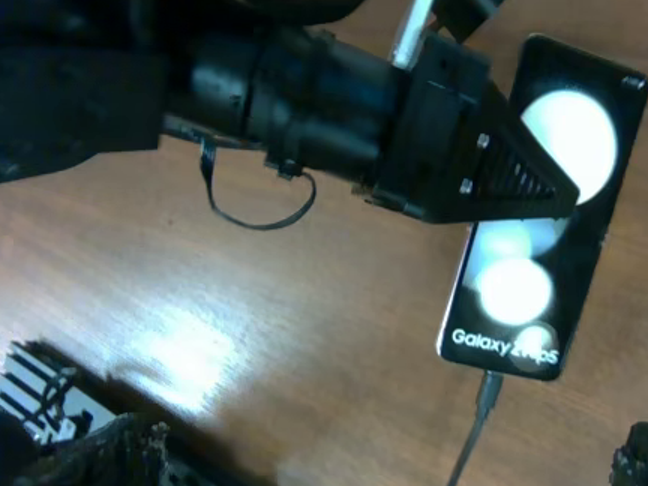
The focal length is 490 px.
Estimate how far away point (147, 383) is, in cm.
42.3
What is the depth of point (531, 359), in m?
0.256
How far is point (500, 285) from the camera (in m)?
0.257
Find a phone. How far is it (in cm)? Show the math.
Position in the image: (579, 95)
Edge pixels: (498, 371), (590, 55)
Span in the image = sqrt((590 - 498)^2 + (371 - 55)^2) = 329 px
Physical span ≈ 17.2 cm
Distance from the camera = focal length * physical span / span in the image = 490 * 17.2 / 329 = 25.6 cm
